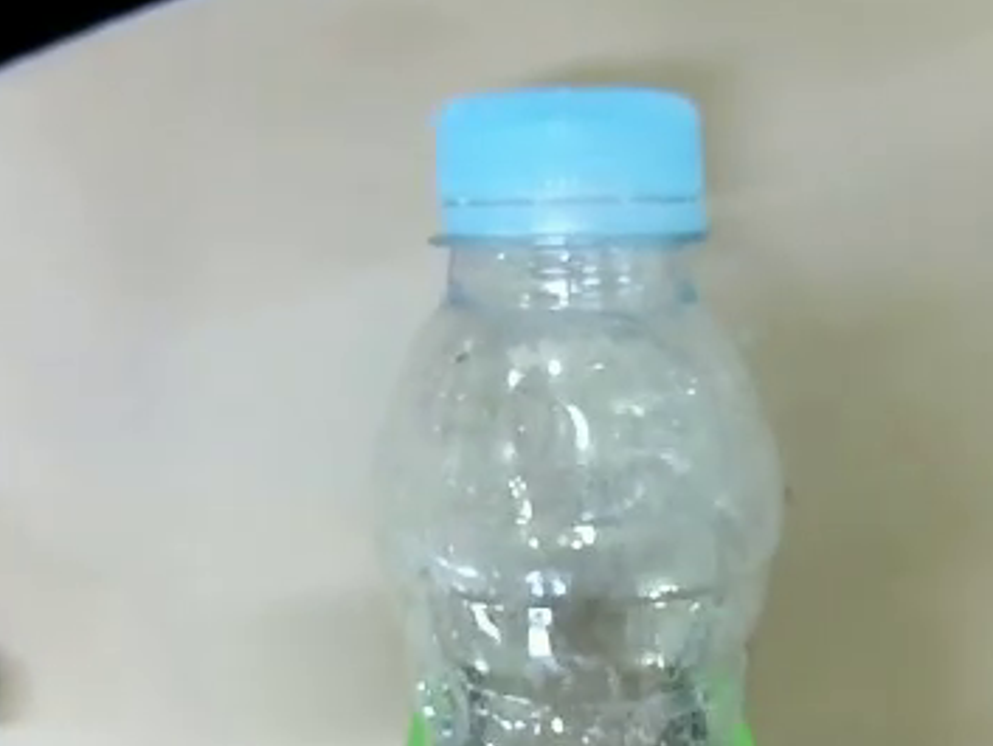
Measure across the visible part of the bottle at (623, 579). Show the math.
Actual size: about 4.2 cm
Edges: (392, 579), (763, 579)
Size in the image = 763 - 392 = 371 px
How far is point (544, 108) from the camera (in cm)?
10.0
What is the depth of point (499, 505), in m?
0.105
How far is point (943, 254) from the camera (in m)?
0.140
